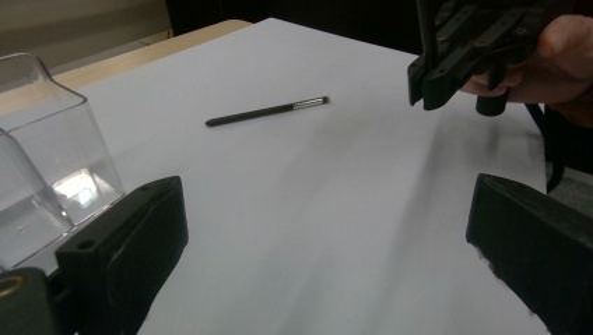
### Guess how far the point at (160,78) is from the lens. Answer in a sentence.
Along the camera's viewing axis, the point at (160,78) is 39.6 centimeters out.

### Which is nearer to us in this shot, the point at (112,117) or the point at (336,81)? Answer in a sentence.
Between the point at (112,117) and the point at (336,81), the one that comes first in depth is the point at (112,117).

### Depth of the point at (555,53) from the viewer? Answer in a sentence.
The camera is separated from the point at (555,53) by 18.5 centimeters.

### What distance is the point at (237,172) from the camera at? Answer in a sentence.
Measured from the camera, the point at (237,172) is 27.4 centimeters away.

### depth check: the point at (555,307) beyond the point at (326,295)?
No.

